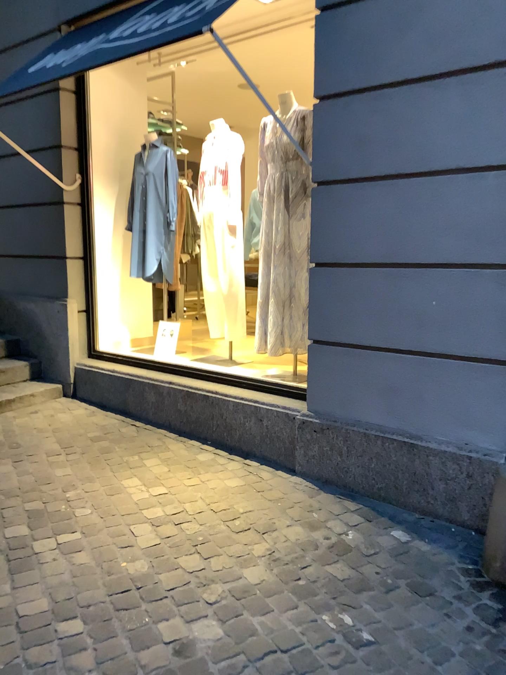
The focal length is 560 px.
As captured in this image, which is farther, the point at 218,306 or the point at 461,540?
the point at 218,306

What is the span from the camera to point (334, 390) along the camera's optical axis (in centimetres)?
291

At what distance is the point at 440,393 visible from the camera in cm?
258

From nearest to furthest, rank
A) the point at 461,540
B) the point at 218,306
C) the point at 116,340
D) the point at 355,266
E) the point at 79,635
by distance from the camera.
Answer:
the point at 79,635, the point at 461,540, the point at 355,266, the point at 218,306, the point at 116,340

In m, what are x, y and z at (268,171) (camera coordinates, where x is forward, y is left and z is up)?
(3.50, -0.11, 0.99)

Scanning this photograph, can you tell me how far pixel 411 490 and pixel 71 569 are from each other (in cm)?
155

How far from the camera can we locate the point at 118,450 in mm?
3273

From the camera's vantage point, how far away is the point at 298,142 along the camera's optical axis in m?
3.46

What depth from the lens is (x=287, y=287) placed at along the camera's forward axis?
11.6ft

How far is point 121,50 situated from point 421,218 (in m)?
1.76

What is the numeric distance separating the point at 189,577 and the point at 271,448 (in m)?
1.18

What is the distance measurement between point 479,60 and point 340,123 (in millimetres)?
676

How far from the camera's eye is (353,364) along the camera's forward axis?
2.84 m

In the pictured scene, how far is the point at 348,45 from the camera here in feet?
8.68

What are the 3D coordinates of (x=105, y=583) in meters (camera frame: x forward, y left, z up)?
(2.05, 0.53, -0.92)

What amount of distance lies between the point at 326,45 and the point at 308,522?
7.36 ft

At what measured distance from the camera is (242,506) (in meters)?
2.65

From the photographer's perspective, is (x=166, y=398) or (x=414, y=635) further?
(x=166, y=398)

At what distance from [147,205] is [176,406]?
5.32 feet

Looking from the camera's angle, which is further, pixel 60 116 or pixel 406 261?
pixel 60 116

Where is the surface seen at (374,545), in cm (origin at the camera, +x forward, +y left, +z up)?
(234, -51, -90)

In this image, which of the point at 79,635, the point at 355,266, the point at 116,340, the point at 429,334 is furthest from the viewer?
the point at 116,340

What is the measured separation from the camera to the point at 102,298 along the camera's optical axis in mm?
4531
